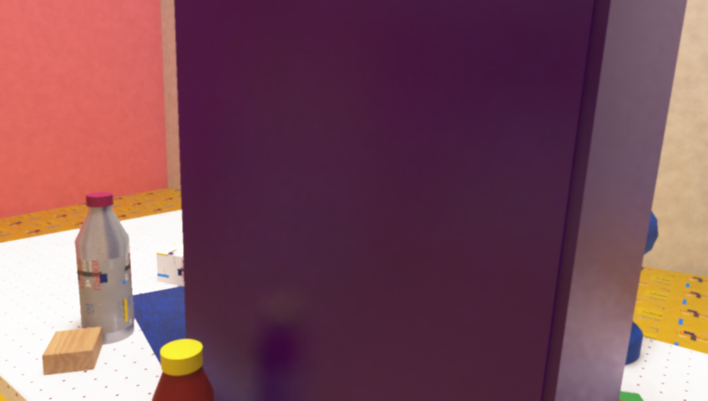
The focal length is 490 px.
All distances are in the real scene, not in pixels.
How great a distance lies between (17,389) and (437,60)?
0.56 metres

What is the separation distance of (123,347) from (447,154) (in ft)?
1.75

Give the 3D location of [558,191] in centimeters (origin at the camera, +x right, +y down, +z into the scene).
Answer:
(9.6, -0.4, 22.9)

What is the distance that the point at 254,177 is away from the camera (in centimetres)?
36.7

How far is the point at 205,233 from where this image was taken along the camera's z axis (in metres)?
0.42

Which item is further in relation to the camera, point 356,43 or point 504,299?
point 356,43

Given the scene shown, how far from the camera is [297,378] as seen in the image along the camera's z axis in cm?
36.7

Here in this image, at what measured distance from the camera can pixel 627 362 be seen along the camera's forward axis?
61.3 cm

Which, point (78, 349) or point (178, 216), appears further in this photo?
point (178, 216)

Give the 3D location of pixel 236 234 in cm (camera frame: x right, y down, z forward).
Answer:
(-9.4, 2.7, 39.0)

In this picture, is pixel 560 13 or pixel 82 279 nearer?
pixel 560 13

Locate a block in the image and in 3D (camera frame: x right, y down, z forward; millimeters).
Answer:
[73, 351], at (-317, 170, 552)

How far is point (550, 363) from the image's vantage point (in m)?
0.25

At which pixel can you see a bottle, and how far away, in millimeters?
[104, 271], 600 millimeters

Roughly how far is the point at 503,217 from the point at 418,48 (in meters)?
0.10

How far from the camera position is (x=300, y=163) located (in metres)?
0.33

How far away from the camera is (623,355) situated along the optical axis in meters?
0.42

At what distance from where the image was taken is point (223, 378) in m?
0.43

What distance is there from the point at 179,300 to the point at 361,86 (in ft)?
1.91
